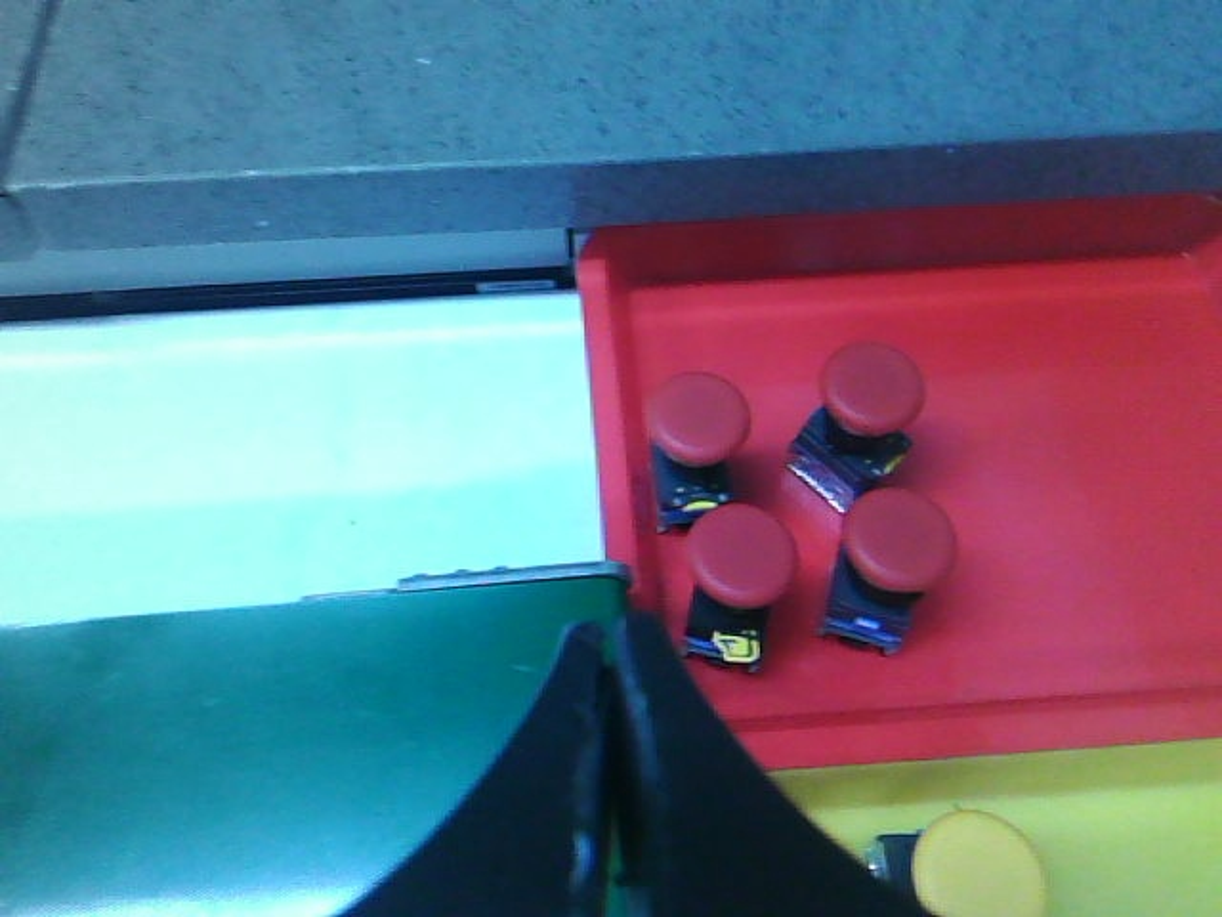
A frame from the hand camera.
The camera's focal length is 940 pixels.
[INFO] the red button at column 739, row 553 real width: 3.6 centimeters
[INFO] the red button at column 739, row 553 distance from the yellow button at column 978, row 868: 11.4 centimeters
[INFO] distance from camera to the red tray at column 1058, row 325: 45.0 centimeters
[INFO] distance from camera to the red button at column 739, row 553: 31.7 centimeters
